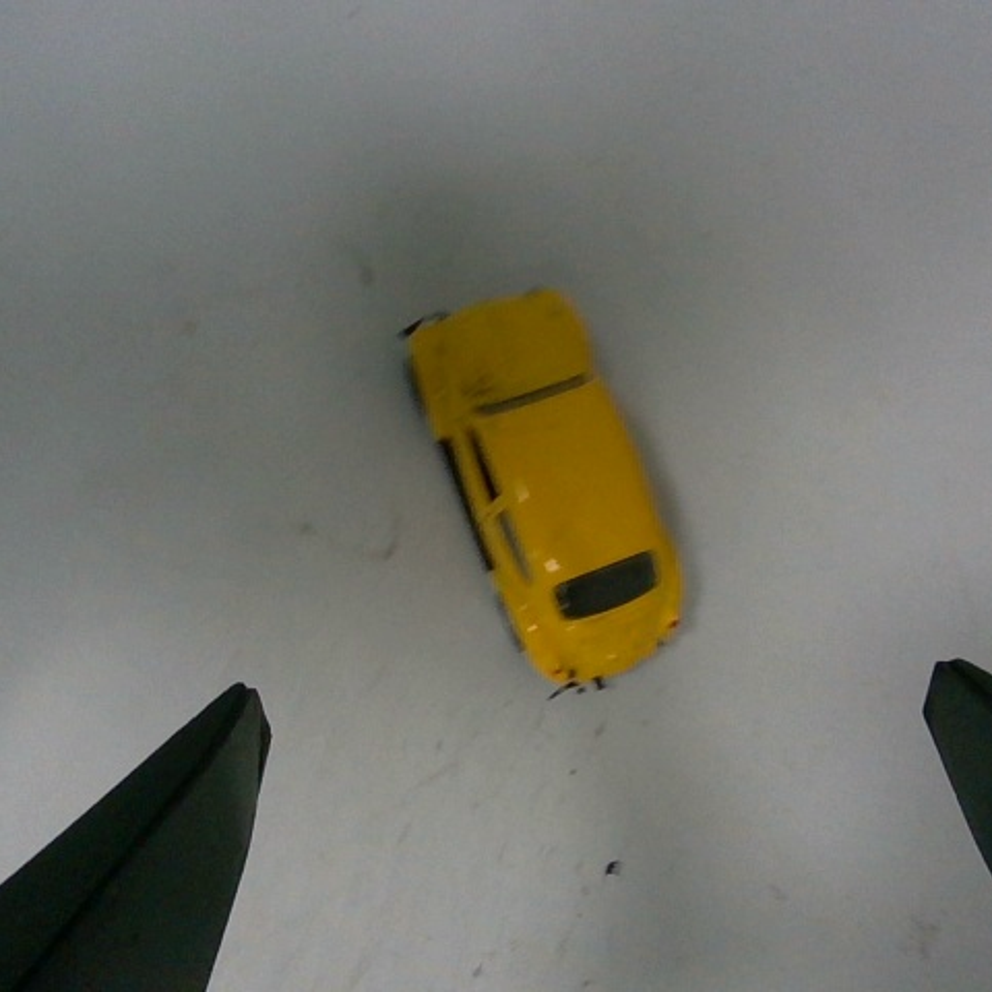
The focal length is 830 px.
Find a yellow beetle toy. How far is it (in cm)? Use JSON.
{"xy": [546, 486], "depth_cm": 19.4}
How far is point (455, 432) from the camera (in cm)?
20.4
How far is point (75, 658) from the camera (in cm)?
20.6
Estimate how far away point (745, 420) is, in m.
0.25
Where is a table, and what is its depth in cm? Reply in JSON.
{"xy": [83, 249], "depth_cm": 23.4}
